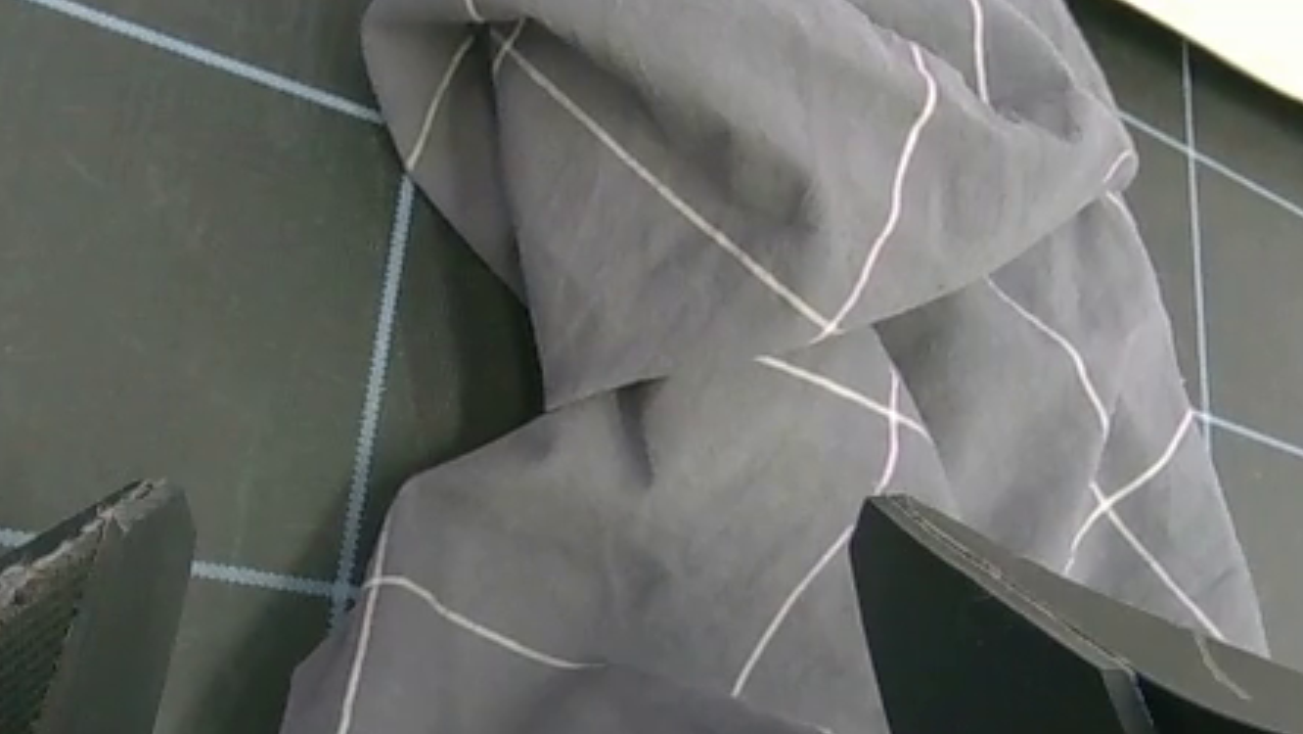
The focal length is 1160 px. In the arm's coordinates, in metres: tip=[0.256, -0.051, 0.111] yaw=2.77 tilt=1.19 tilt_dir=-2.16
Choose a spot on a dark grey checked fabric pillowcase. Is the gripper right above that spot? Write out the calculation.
Dark grey checked fabric pillowcase: at (729, 60)
Spot straight below the gripper: (278, 573)
Error right in the image ≈ 0.057 m
Error up in the image ≈ 0.092 m
Image right, in the arm's axes = (cos(yaw), sin(yaw)) = (cos(2.77), sin(2.77)) = (-0.932, 0.363)
Image up, in the arm's axes = (-sin(yaw), cos(yaw)) = (-0.363, -0.932)
Move = error right × image right + error up × image up = 0.057 × (-0.932, 0.363) + 0.092 × (-0.363, -0.932) = (-0.087, -0.065) m
Goal = tip + move = (0.256, -0.051) + (-0.087, -0.065) = (0.169, -0.116) m
Length of the move = √((-0.087)² + (-0.065)²) = 0.109 m
Lined up (within 0.02 m)? 0.109 ≥ 0.02, so no
